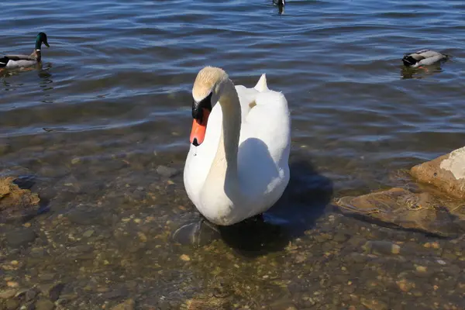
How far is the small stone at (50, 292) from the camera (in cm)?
489.1
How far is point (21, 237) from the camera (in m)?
5.566
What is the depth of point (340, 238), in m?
5.699
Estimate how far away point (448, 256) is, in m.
5.383
